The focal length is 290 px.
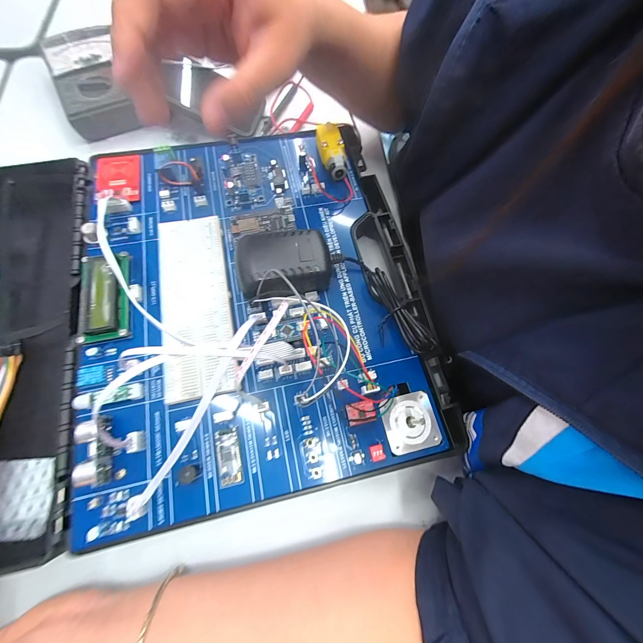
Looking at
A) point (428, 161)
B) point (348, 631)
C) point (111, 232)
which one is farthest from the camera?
point (111, 232)

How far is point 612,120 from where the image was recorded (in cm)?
13.3

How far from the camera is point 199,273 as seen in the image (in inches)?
10.07

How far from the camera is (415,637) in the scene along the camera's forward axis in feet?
0.500

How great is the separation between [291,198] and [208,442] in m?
0.238

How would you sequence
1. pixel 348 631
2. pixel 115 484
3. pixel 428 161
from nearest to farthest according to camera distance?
pixel 348 631 → pixel 115 484 → pixel 428 161

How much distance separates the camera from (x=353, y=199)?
299 millimetres

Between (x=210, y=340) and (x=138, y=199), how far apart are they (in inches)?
6.81

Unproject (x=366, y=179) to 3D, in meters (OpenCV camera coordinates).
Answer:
(0.048, -0.153, 0.308)

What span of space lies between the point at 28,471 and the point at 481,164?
394 millimetres

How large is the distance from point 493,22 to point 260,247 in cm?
19.0

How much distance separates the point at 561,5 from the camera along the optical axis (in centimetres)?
13.4

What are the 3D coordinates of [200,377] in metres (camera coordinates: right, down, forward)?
(-0.093, 0.043, 0.221)

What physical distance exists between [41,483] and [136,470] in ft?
0.244

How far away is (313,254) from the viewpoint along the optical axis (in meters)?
0.237

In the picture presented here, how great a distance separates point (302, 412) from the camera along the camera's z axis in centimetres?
22.5

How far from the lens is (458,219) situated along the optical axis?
21.8 centimetres

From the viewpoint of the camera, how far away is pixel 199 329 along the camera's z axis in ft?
0.766

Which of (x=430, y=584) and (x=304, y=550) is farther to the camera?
(x=304, y=550)

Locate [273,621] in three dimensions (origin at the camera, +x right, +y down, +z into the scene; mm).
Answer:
(-27, 168, 161)

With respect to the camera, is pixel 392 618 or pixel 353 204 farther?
pixel 353 204

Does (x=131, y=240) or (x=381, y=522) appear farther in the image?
(x=131, y=240)

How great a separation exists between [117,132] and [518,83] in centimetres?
42.8
